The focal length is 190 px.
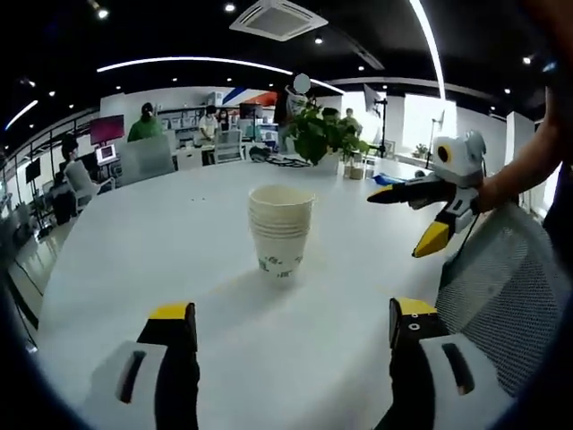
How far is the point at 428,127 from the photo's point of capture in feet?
12.61

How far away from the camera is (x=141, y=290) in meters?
0.19

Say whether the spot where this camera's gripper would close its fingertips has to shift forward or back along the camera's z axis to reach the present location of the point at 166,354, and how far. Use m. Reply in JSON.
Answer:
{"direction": "back", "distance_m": 0.076}

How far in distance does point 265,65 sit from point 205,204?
4.51 meters

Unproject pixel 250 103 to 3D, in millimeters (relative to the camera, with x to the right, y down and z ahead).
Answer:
(-910, -2468, 3625)

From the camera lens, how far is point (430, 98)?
351.6cm

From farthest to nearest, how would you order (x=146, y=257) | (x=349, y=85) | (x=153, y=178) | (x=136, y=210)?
(x=349, y=85)
(x=153, y=178)
(x=136, y=210)
(x=146, y=257)

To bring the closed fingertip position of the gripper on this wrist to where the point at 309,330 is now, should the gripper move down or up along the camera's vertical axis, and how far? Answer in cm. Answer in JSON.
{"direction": "down", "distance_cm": 7.4}

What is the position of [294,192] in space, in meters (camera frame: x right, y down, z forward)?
(0.004, -0.028, 0.232)

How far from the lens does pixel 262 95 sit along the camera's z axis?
5.44 meters

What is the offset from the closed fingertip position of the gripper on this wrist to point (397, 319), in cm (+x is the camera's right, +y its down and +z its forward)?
(5.7, 0.3, -4.9)

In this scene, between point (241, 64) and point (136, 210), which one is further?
point (241, 64)

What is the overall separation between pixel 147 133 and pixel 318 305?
8.066 ft

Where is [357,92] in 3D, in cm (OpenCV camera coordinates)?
(214.5, -392.8, 491.8)

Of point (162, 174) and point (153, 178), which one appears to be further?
point (162, 174)

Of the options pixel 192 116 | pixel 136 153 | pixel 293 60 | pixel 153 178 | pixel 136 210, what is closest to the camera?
pixel 136 210

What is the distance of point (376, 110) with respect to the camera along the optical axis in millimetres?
1873

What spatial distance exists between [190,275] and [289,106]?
1676 mm

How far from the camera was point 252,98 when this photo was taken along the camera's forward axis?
5.36 m

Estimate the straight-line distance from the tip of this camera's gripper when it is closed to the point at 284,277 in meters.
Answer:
0.11

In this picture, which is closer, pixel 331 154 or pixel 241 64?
pixel 331 154

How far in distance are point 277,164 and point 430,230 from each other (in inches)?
37.20

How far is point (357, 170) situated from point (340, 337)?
749mm

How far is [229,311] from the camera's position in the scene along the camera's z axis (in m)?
0.19

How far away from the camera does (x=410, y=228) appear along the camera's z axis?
1.263 ft

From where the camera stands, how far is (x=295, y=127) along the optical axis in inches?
31.44

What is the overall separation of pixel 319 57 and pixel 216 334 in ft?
17.18
